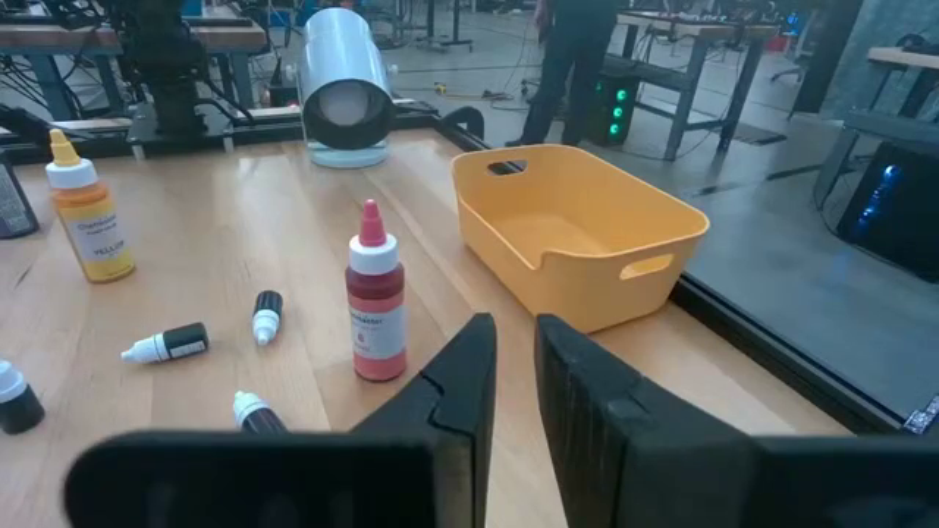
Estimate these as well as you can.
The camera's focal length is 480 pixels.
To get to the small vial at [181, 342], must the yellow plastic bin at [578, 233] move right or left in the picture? left
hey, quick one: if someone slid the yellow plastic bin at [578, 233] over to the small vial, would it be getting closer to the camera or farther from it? closer
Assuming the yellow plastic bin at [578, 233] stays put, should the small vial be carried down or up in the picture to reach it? up
